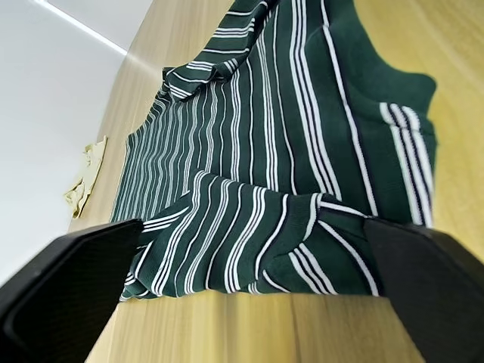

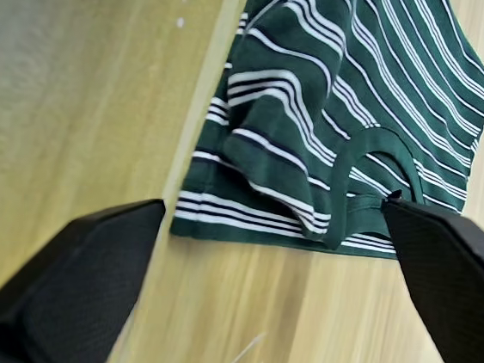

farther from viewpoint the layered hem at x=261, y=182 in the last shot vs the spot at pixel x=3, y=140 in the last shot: The layered hem at x=261, y=182 in the last shot
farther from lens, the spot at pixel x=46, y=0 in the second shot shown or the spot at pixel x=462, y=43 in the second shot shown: The spot at pixel x=462, y=43 in the second shot shown
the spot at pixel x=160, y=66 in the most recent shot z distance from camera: 115 millimetres
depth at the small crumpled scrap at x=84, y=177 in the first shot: 638 millimetres
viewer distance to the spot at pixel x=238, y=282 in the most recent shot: 145 millimetres
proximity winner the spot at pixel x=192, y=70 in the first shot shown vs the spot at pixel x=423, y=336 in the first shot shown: The spot at pixel x=423, y=336 in the first shot shown
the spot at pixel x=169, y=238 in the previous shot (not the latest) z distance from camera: 209 millimetres
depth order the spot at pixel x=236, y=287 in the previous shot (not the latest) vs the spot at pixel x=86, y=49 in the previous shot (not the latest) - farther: The spot at pixel x=86, y=49 in the previous shot (not the latest)
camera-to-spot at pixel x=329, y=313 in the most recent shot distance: 198 millimetres
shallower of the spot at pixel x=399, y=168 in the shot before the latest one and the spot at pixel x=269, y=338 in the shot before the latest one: The spot at pixel x=399, y=168 in the shot before the latest one
